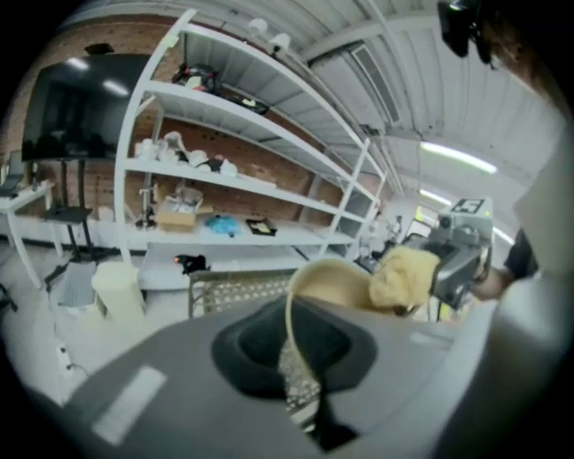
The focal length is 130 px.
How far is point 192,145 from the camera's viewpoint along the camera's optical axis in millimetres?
886

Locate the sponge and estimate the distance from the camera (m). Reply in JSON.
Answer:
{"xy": [403, 276], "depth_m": 0.076}

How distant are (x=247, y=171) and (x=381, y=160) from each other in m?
2.82

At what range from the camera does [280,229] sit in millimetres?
1414

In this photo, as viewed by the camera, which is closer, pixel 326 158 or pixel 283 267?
pixel 326 158

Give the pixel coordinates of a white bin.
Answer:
(119,290)

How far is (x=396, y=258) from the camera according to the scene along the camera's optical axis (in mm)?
84

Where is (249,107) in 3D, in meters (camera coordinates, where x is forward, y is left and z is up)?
(0.597, 0.207, 0.701)

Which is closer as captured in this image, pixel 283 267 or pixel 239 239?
pixel 239 239

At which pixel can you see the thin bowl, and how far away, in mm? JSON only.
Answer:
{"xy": [334, 283], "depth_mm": 144}

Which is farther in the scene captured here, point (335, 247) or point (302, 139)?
point (335, 247)

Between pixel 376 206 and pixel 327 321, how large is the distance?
264.6 centimetres

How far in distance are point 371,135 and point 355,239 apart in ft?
5.86

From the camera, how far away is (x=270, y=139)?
99.0 cm

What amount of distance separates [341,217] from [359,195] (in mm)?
510

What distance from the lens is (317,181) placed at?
5.779ft

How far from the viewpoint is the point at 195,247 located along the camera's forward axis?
1160mm

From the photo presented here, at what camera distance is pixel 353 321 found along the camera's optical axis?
62 millimetres

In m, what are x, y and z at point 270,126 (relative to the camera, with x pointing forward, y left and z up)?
(0.667, 0.091, 0.597)

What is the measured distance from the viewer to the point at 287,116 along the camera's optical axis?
113.5 cm
